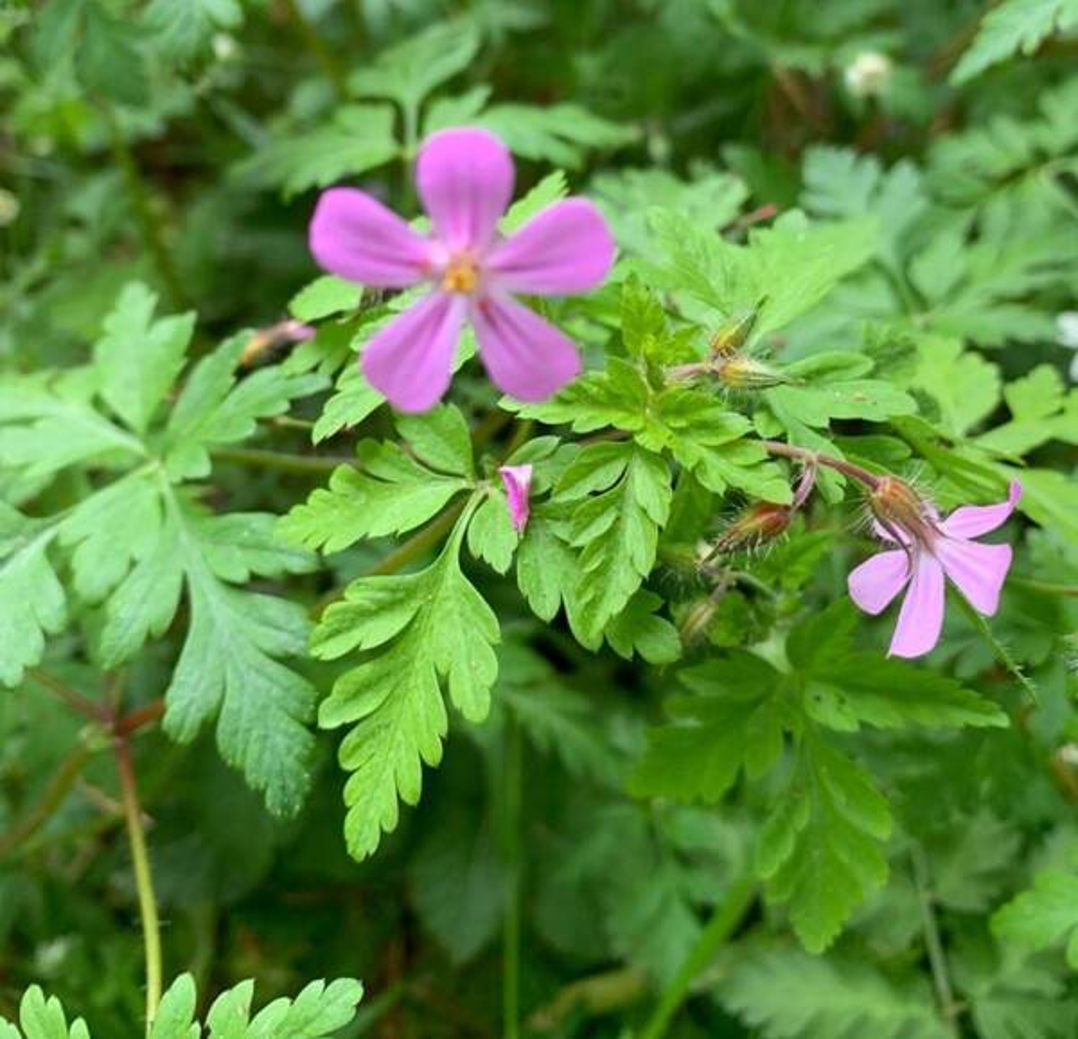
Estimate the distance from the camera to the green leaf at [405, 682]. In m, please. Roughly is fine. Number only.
0.13
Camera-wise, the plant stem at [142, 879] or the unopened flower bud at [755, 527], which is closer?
unopened flower bud
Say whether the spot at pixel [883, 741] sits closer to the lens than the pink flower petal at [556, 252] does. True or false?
False.
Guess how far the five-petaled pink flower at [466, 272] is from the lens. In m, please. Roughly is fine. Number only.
0.12
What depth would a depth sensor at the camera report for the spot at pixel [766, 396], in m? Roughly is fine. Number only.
0.13
